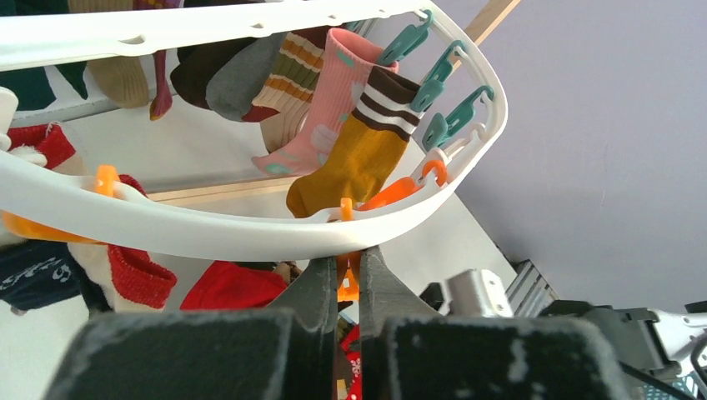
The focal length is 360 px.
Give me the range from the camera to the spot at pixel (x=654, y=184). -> 64.2 cm
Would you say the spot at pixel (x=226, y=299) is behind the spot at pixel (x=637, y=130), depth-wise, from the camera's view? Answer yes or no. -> no
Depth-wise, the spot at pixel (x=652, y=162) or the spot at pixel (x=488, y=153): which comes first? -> the spot at pixel (x=652, y=162)
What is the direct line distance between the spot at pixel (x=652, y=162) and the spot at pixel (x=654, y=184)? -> 4.2 cm
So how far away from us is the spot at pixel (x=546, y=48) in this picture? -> 66.2 cm
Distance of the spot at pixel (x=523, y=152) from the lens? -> 77.9 cm
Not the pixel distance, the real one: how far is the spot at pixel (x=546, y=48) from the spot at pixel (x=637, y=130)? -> 21.6 cm
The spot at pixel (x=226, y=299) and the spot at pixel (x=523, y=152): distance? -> 67.0 cm
